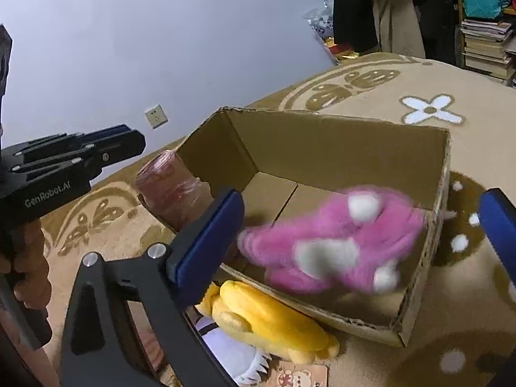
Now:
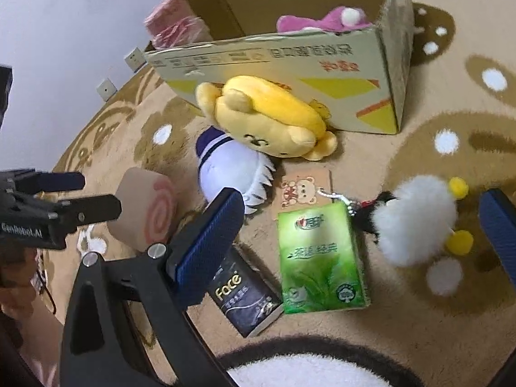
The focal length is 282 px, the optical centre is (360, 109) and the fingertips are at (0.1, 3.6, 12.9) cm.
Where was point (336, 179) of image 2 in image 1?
[333, 377]
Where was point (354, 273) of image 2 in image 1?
out of view
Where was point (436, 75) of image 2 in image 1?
[458, 282]
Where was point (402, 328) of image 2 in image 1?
out of view
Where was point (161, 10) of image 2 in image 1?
[153, 175]
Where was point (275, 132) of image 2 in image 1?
[273, 348]
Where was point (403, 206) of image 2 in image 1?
out of view
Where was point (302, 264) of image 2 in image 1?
out of view
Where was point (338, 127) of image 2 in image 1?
[342, 329]
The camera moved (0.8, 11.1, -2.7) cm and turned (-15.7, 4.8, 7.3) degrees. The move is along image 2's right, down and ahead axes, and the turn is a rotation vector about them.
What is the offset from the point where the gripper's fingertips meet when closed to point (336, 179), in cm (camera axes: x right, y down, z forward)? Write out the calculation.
Match in image 1: (333, 377)
Lens distortion: too large to triangulate
Depth by eye ≈ 22.3 cm
Right of the camera = (x − centre x) × depth ÷ focal length = (336 − 360) × 22.3 ÷ 282 = -1.9 cm
Down from the camera = (y − centre y) × depth ÷ focal length = (179 − 109) × 22.3 ÷ 282 = 5.5 cm
Offset = (right, down, depth) − fingertips = (-1.9, 5.5, 22.3) − (0.1, 3.6, 12.9) = (-2.0, 1.9, 9.4) cm
Would the fingertips close on that exact spot? no
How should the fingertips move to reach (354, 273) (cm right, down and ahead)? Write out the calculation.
Match in image 1: out of view, so can't triangulate
Depth by eye ≈ 15.1 cm
Right of the camera ≈ -0.4 cm
Down from the camera ≈ 10.0 cm
Offset = (right, down, depth) − fingertips = (-0.4, 10.0, 15.1) − (0.1, 3.6, 12.9) = (-0.5, 6.4, 2.2) cm
Would the fingertips close on that exact spot? no
